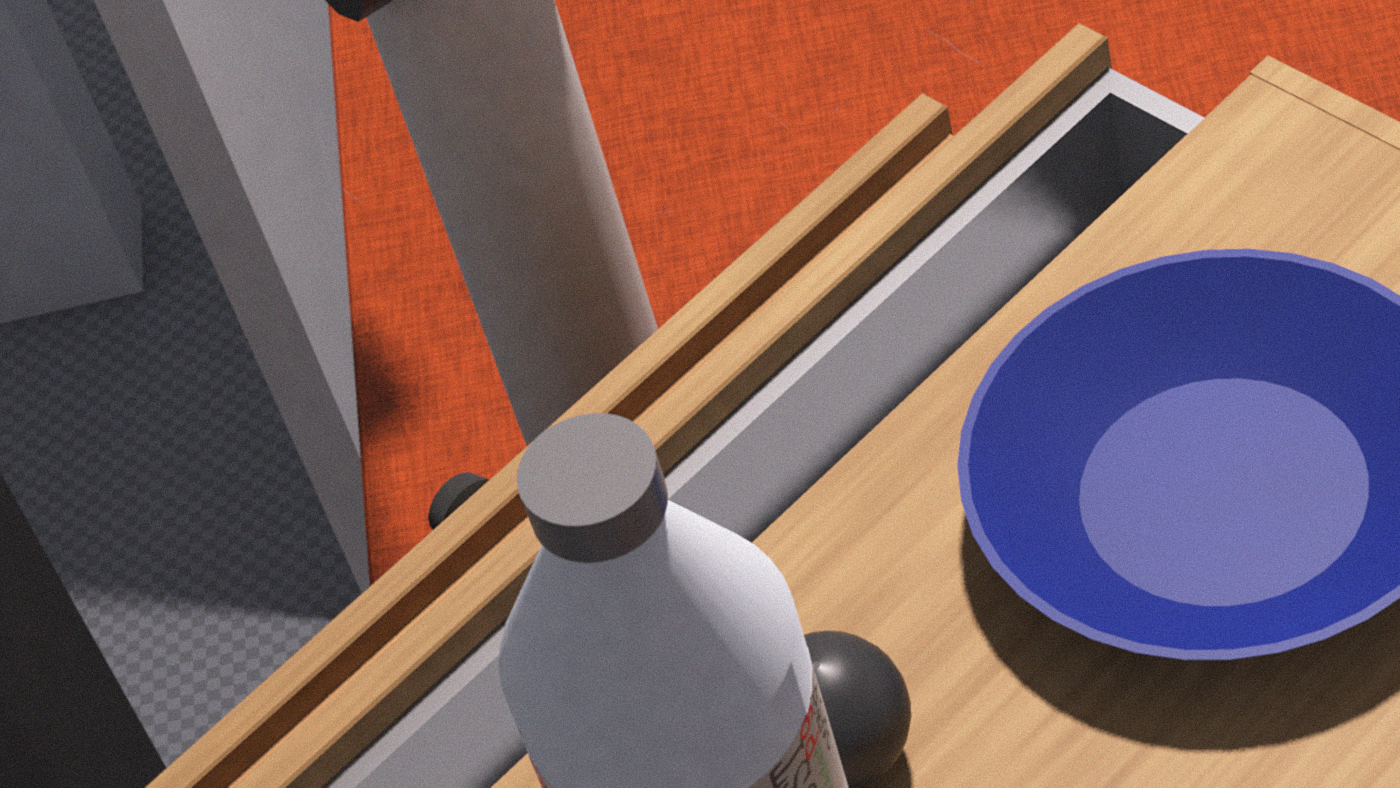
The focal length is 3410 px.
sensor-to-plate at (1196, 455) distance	94.3 centimeters
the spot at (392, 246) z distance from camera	164.0 centimeters
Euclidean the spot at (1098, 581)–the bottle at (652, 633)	22.2 centimeters
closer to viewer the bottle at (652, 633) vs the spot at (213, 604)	The bottle at (652, 633)
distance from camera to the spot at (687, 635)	73.2 centimeters
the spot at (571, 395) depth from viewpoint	124.7 centimeters
